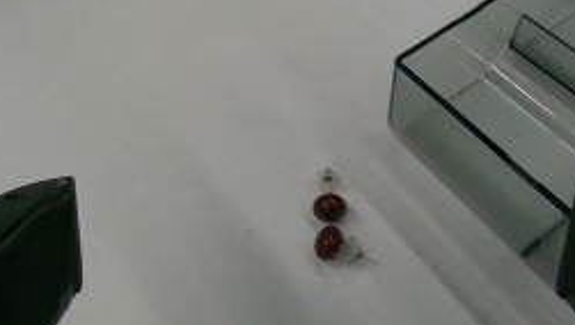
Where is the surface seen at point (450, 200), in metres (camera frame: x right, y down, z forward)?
(0.055, 0.013, 0.173)

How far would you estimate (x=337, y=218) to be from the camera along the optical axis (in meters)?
0.170

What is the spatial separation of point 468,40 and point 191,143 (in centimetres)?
10.6

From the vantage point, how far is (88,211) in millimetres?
182

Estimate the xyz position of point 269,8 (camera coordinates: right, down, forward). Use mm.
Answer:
(-8, -70, 224)

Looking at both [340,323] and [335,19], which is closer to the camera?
[340,323]

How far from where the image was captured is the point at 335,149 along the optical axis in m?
0.186

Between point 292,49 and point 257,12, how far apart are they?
0.028 meters

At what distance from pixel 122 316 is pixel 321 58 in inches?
4.92

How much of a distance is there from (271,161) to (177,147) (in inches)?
1.48

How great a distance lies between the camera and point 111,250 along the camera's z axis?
17.4cm

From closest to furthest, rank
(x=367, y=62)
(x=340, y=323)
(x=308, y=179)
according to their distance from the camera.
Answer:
1. (x=340, y=323)
2. (x=308, y=179)
3. (x=367, y=62)

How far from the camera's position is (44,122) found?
204mm

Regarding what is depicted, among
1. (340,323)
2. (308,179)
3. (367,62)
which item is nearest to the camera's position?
(340,323)

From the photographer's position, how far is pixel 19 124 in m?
0.204

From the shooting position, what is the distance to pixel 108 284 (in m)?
0.168

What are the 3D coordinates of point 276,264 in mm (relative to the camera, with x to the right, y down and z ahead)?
(-4, 34, 167)

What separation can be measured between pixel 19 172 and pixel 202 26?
0.325 ft

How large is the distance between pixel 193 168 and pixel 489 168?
103 mm

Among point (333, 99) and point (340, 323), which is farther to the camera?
point (333, 99)

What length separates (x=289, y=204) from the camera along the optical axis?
177mm

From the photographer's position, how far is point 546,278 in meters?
0.152

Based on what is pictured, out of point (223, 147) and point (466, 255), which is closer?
point (466, 255)
